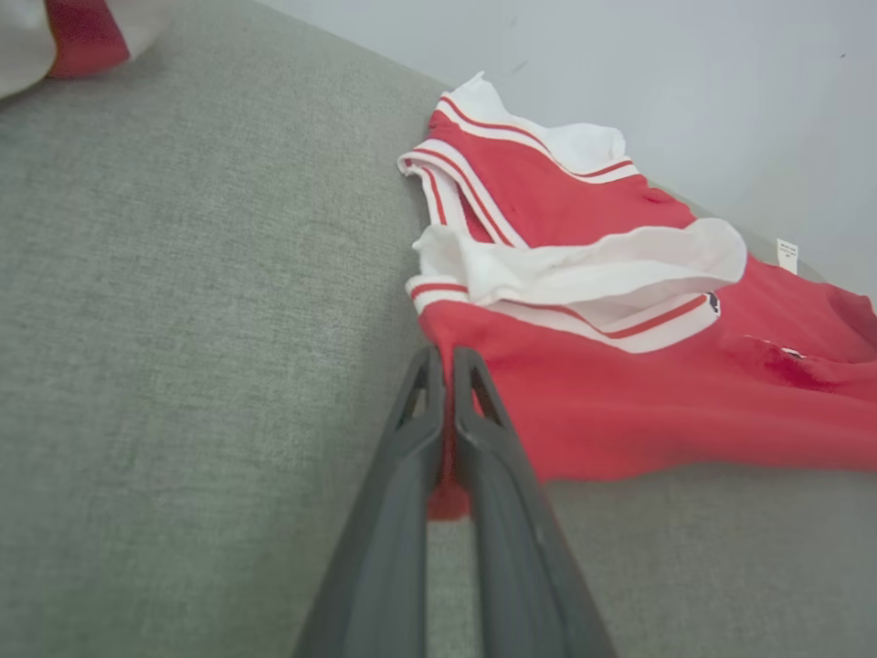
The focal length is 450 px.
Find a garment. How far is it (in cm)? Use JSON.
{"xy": [674, 357], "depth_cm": 18.4}
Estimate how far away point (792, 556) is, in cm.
17.5
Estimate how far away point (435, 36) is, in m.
0.48
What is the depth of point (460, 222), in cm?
19.1
